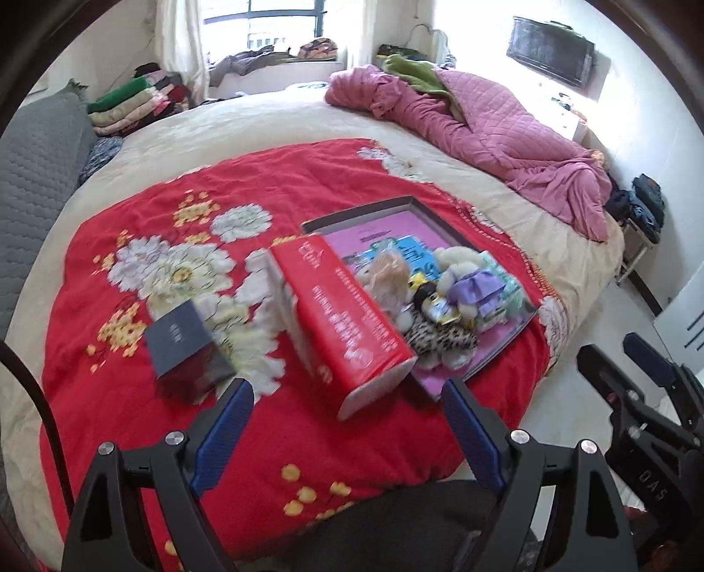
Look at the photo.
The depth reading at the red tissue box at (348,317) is 23.5 cm.
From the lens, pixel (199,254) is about 38.5 cm away.
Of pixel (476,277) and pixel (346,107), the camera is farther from pixel (346,107).
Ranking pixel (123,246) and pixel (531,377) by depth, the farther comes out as pixel (123,246).
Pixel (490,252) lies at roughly 41.6 cm from the camera.
